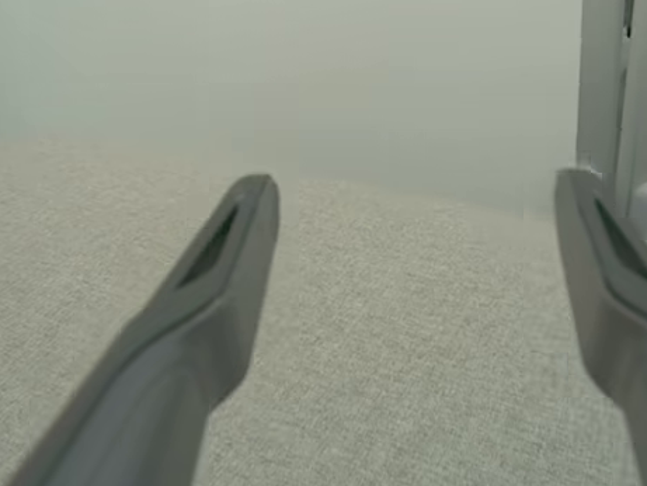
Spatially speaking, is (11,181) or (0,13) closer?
(11,181)

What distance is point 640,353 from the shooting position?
0.08m

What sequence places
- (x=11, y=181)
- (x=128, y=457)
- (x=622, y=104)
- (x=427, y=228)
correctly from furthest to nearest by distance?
(x=622, y=104)
(x=11, y=181)
(x=427, y=228)
(x=128, y=457)

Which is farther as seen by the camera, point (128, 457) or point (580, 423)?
point (580, 423)

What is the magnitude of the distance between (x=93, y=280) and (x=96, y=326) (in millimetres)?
40

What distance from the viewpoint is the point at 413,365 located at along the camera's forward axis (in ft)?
1.01

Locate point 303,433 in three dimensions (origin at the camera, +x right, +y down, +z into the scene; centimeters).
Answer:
(-0.6, 7.4, 28.8)

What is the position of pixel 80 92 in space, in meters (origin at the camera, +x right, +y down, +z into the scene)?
(-0.349, -0.220, 1.024)

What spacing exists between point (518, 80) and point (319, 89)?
240 millimetres

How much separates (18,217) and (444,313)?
0.30 m

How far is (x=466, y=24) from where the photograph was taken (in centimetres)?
65.0

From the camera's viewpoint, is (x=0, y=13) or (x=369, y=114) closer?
(x=369, y=114)

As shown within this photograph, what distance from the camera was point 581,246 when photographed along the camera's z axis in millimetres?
93

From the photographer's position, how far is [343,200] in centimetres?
44.7

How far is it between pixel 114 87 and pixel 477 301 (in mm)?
775

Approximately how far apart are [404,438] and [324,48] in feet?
1.83

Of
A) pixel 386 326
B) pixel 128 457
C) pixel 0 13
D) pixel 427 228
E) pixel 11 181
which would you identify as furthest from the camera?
pixel 0 13

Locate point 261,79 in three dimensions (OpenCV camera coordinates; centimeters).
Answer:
(-7.2, -19.5, 82.7)

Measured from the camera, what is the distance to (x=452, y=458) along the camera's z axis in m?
0.27

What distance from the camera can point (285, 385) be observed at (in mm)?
310

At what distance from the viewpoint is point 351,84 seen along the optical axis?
0.76m

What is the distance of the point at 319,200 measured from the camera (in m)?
0.45

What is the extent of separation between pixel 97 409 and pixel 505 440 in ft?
0.73
